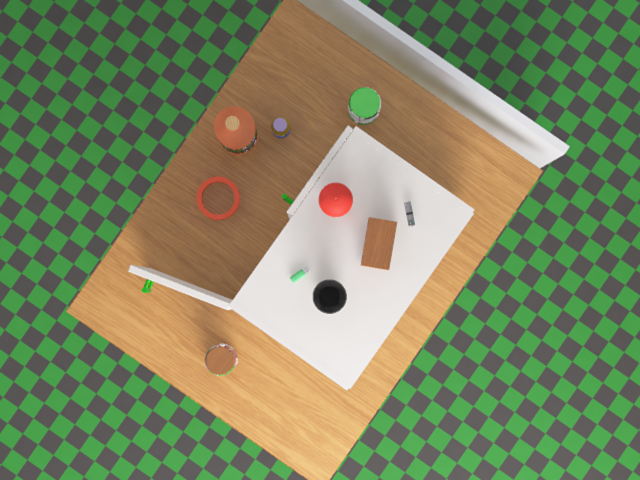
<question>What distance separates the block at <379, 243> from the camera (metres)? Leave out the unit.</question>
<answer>3.58</answer>
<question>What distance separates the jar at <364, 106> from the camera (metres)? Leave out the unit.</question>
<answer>3.94</answer>
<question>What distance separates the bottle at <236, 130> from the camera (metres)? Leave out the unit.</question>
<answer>3.80</answer>
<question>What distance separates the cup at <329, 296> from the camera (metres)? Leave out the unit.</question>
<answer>3.63</answer>
